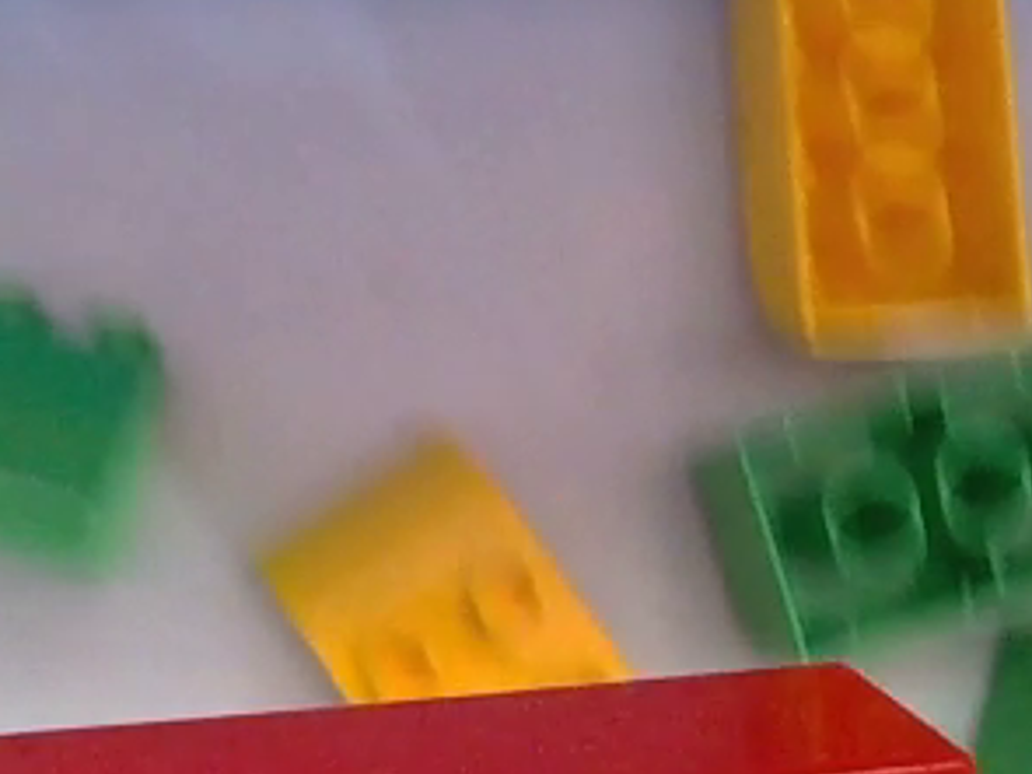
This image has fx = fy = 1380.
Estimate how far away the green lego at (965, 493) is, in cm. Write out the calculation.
Actual span ≈ 3.1 cm
Edges: (934, 372), (994, 606)
Apparent span = √((994 − 934)² + (606 − 372)²) = 242 px
Depth = focal length × actual span / apparent span = 1380 × 3.1 / 242 = 17.7 cm
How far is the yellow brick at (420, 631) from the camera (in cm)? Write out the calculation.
Actual span ≈ 3.2 cm
Edges: (339, 689), (542, 545)
Apparent span = √((542 − 339)² + (689 − 545)²) = 249 px
Depth = focal length × actual span / apparent span = 1380 × 3.2 / 249 = 17.7 cm
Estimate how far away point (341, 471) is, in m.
0.20
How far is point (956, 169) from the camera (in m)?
0.18
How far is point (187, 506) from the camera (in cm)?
19.3
